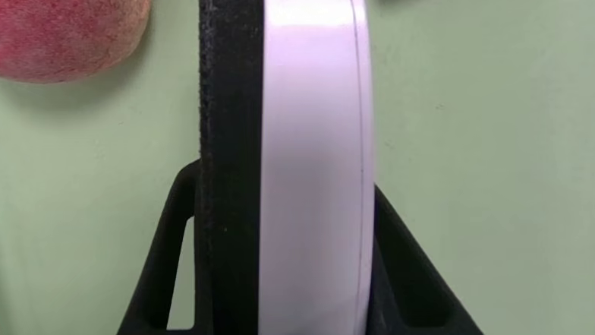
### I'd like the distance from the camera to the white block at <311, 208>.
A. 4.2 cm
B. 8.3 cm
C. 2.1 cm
B

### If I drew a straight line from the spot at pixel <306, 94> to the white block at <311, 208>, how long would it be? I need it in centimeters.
1.9 cm

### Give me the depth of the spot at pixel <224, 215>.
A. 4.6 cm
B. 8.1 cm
B

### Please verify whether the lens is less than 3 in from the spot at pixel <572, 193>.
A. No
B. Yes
A

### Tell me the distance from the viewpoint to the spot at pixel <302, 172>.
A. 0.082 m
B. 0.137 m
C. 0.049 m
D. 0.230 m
A

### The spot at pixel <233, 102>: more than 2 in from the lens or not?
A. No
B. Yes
B

